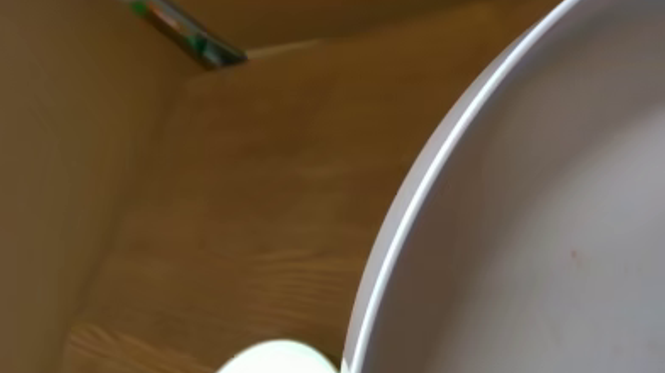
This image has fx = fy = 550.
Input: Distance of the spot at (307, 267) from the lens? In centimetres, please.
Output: Approx. 48.4cm
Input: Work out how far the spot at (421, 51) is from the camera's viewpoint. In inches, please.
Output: Approx. 20.8in
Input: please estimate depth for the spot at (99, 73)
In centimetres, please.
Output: Approx. 75.8cm
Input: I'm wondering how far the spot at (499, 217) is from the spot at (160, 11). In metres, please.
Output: Approx. 0.800m
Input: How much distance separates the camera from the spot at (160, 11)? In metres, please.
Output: Approx. 0.825m
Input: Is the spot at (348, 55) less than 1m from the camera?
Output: Yes
